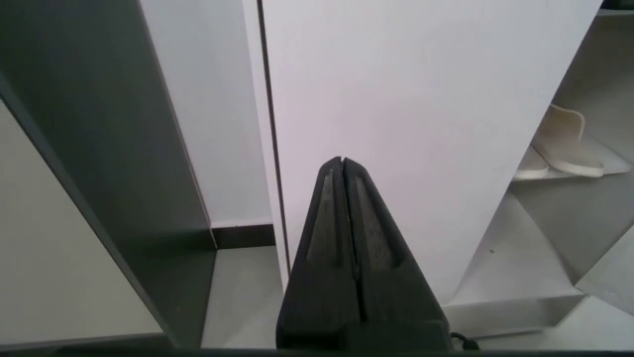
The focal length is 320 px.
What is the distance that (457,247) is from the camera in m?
0.383

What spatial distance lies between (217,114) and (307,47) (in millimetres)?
340

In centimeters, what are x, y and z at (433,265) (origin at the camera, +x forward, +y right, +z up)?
(40.7, 14.7, -10.4)

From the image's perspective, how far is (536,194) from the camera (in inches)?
23.09

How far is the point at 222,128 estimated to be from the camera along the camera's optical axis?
54.1 cm

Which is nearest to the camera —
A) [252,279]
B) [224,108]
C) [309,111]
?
[309,111]

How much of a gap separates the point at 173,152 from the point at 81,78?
21.4 cm

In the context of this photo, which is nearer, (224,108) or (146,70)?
(146,70)

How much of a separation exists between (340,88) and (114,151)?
261mm

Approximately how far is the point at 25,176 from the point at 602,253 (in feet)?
2.232

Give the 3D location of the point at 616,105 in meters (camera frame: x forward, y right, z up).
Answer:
(0.430, 0.402, 0.104)

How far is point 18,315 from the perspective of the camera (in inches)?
15.55

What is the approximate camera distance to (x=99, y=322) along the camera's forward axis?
423 millimetres

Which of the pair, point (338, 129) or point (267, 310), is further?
point (267, 310)

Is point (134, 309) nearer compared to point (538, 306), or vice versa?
point (134, 309)

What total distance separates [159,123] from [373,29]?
361mm

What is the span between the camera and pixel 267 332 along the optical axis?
58.7 cm

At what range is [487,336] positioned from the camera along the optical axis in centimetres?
58.1

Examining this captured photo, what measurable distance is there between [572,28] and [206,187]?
0.568 meters

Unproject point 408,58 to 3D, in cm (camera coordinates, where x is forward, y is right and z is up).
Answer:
(23.1, 6.6, 8.9)

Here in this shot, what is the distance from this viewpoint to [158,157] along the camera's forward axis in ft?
1.479

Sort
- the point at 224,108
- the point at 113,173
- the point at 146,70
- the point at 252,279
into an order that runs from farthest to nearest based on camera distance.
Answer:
the point at 252,279
the point at 224,108
the point at 146,70
the point at 113,173

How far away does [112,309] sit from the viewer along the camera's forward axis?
1.332 ft
